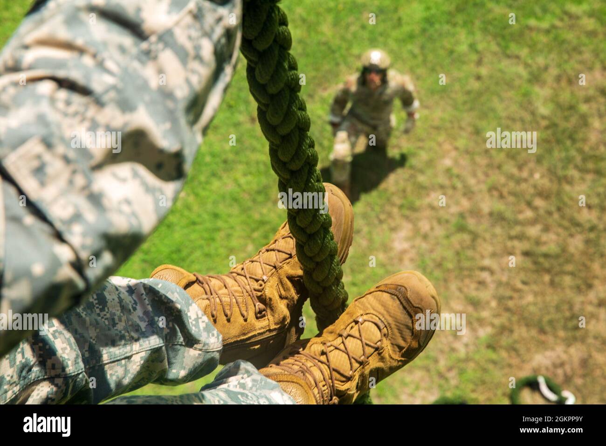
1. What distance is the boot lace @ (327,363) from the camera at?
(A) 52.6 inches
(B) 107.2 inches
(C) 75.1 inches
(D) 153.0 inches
(A) 52.6 inches
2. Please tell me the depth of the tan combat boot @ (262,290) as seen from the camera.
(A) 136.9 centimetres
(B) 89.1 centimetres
(A) 136.9 centimetres
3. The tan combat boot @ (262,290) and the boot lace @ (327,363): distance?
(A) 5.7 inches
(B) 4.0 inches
(A) 5.7 inches
